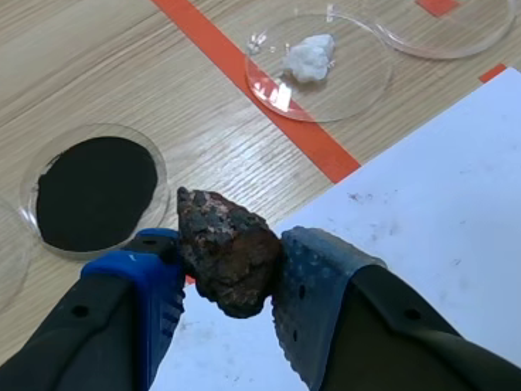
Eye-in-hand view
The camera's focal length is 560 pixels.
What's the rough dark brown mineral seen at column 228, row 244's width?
About 1.1 in
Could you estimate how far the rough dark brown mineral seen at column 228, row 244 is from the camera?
About 5.3 in
